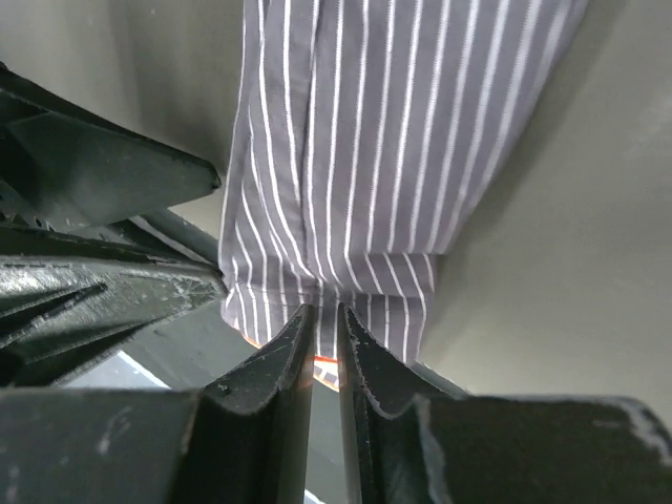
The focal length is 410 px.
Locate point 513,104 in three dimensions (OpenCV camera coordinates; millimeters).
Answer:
(44, -37, 100)

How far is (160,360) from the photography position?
292mm

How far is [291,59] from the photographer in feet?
0.353

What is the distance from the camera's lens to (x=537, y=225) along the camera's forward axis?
12.9 cm

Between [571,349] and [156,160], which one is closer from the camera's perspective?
[571,349]

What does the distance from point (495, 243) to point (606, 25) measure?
0.066 m

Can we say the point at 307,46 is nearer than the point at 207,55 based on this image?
Yes

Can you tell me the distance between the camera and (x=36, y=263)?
0.105 meters

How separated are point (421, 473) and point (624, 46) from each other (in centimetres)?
11.2

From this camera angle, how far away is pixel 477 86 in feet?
0.323

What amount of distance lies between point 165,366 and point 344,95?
25.4 centimetres

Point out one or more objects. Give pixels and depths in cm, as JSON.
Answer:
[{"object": "cloth", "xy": [378, 138], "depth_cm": 11.0}]

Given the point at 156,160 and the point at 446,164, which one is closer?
the point at 446,164

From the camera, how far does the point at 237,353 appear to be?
0.795ft

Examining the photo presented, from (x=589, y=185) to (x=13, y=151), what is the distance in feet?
0.643

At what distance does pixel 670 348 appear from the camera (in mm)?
126

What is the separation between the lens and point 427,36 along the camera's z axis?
3.76 inches

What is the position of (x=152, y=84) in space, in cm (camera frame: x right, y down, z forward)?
(-8.0, -7.5, 17.8)
